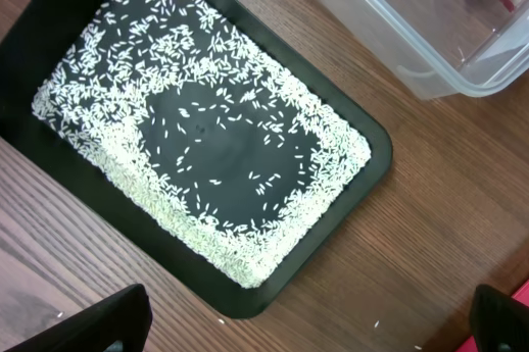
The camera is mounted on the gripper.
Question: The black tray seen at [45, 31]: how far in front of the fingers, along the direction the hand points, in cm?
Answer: 20.9 cm.

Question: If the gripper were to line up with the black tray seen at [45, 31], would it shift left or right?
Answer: Left.

